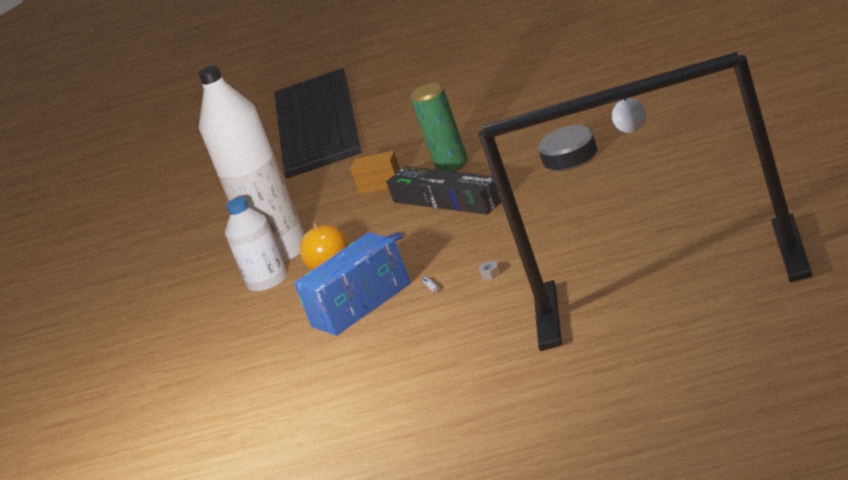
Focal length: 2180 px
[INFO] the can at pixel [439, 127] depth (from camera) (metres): 3.31
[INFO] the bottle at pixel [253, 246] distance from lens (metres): 3.17
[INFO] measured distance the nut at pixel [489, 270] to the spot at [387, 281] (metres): 0.15
